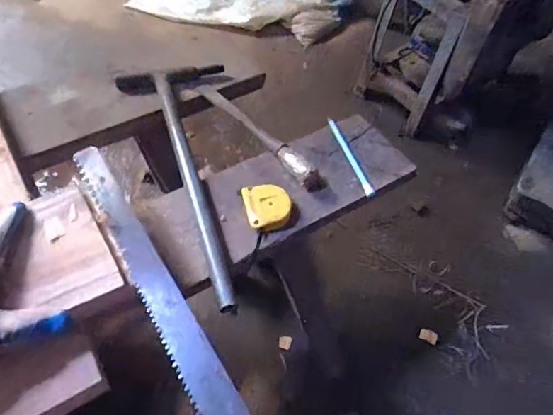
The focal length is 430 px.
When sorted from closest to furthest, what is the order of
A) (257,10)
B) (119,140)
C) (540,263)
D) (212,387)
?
(212,387), (119,140), (540,263), (257,10)

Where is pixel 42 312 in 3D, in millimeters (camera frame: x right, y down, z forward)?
(-202, 91, 372)

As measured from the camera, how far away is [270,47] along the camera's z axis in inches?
60.52

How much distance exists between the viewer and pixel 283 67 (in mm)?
1550

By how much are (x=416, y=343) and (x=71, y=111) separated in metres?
0.815

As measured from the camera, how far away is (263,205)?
51.7 cm

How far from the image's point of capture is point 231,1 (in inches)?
60.62

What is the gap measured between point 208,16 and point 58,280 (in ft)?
4.474

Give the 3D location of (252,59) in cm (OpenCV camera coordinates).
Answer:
(-8.6, -53.5, 154.6)

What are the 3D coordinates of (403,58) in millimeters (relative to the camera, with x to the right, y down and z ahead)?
(391, -457, 1307)

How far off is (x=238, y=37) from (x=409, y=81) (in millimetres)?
626

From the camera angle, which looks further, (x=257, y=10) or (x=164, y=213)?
(x=257, y=10)

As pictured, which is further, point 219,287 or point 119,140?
point 119,140

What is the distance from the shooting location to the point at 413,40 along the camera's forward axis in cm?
127.9

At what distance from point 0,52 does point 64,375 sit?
5.358 ft

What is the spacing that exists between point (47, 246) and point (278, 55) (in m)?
1.288

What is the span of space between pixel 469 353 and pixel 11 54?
5.883ft

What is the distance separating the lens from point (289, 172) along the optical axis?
1.856 ft

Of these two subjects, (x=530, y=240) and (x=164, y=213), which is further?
(x=530, y=240)

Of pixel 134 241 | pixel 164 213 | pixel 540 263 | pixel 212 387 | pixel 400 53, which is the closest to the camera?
pixel 212 387

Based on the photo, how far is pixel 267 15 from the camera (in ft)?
4.956

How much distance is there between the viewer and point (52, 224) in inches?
16.98

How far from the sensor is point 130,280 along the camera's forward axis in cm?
41.2
